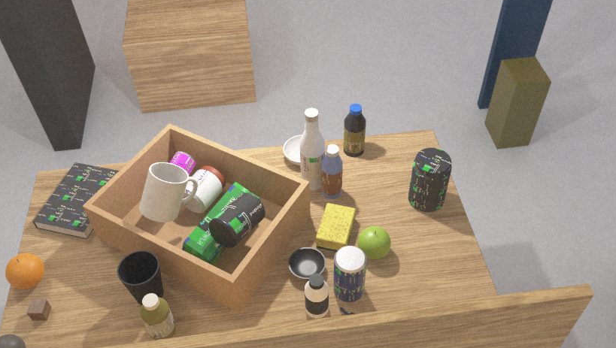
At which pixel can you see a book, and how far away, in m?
(71, 201), 1.425 m

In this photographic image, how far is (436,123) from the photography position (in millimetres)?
2518

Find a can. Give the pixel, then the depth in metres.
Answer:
[349,273], 1.167 metres

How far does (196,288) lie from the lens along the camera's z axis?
127.6cm

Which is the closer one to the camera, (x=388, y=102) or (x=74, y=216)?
(x=74, y=216)

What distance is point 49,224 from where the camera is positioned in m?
1.38

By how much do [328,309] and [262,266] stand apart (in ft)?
0.55

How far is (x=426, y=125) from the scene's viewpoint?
2513 millimetres

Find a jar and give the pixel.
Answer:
(205, 189)

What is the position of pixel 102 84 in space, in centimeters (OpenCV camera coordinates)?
(-95.1, -41.5, 274.4)

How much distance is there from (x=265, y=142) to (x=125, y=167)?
1.13 metres

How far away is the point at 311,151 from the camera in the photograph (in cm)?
136.5

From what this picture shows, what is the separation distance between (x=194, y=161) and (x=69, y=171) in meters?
0.35

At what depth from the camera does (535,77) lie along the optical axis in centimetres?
218.1

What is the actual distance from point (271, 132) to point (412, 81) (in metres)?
0.71

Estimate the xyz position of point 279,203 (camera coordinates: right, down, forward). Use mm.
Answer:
(-69, 71, 1426)

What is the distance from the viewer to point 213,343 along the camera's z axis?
2.805ft

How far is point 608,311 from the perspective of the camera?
1.91 meters

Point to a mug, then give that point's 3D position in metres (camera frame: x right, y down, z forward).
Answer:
(165, 194), at (-0.299, 0.043, 1.240)

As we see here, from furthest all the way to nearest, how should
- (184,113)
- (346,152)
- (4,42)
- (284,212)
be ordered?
(184,113) → (4,42) → (346,152) → (284,212)

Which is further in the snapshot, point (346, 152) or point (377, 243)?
point (346, 152)
